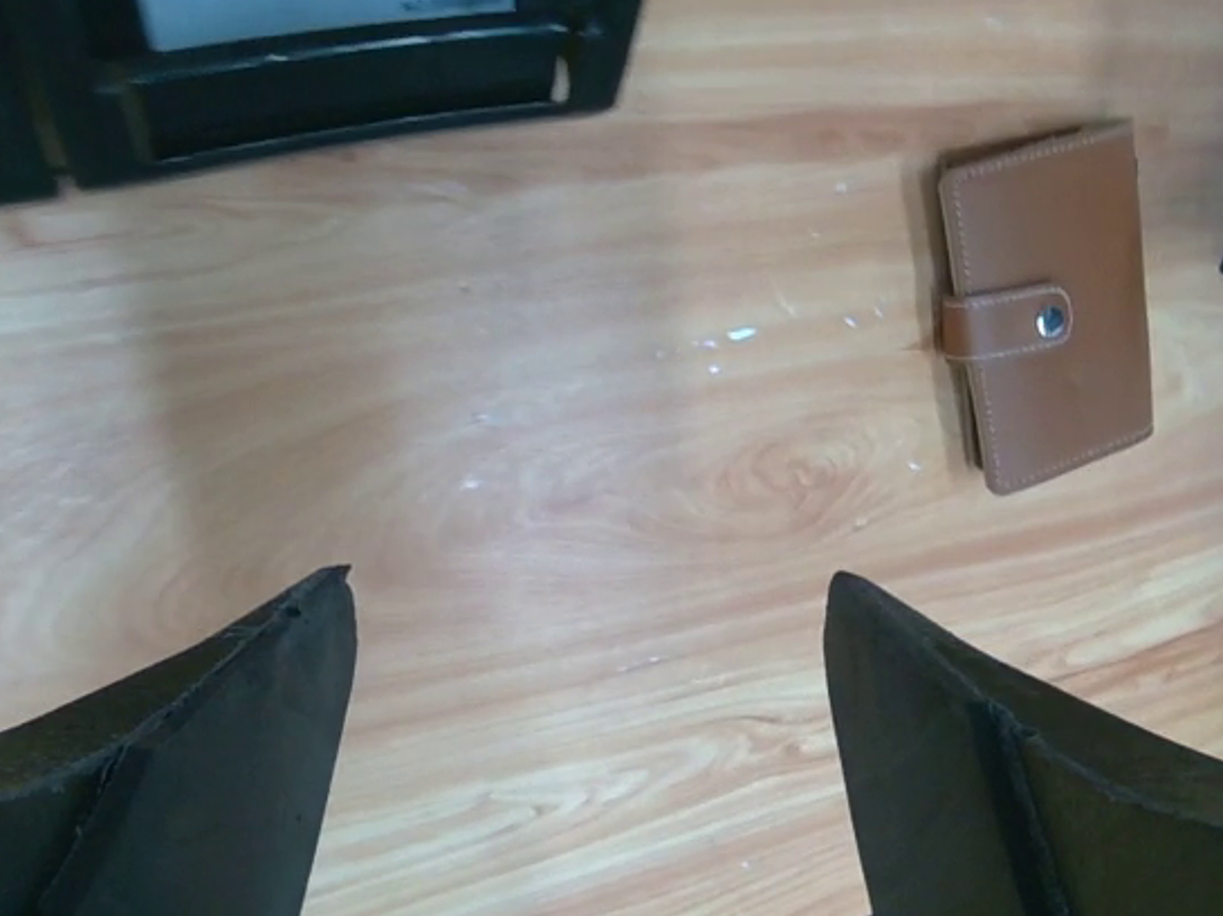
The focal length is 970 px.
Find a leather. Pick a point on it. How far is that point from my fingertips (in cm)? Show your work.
Where the fingertips would meet: pixel (587, 590), depth ≈ 14.9 cm
Leather: pixel (1044, 198), depth ≈ 29.6 cm
Ahead = object depth - fingertip depth = 29.6 - 14.9 = 14.7 cm
Right of the fingertips ≈ 13.9 cm
Down from the fingertips ≈ -10.3 cm
Distance = √(ahead² + right² + down²) = √(14.7² + 13.9² + (-10.3)²) = 22.7 cm
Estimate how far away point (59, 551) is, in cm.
22.8
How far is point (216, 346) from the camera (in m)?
0.232
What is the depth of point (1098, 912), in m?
0.069
